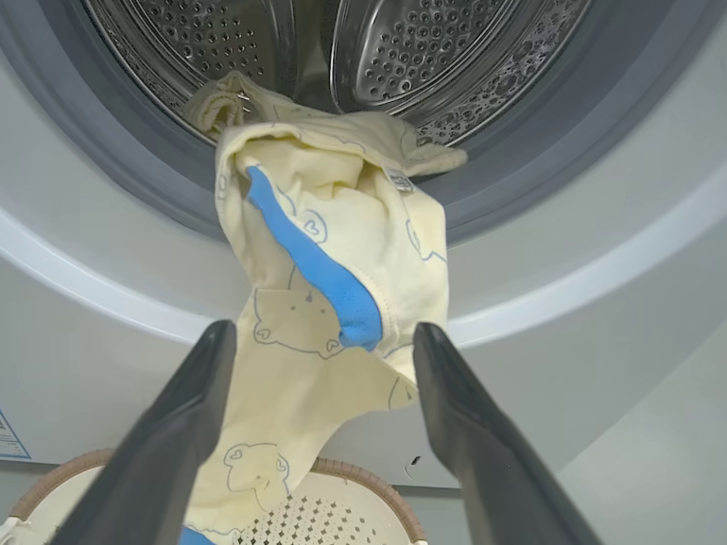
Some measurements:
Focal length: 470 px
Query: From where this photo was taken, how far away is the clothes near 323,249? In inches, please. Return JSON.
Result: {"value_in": 10.0}
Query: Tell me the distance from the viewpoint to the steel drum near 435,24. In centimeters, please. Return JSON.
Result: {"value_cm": 52.0}
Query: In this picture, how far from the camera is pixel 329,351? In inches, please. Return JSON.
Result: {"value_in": 11.4}
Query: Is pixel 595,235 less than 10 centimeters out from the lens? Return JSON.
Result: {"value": false}
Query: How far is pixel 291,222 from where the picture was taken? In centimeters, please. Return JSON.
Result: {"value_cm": 24.8}
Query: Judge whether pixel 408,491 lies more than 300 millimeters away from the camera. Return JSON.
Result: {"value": true}
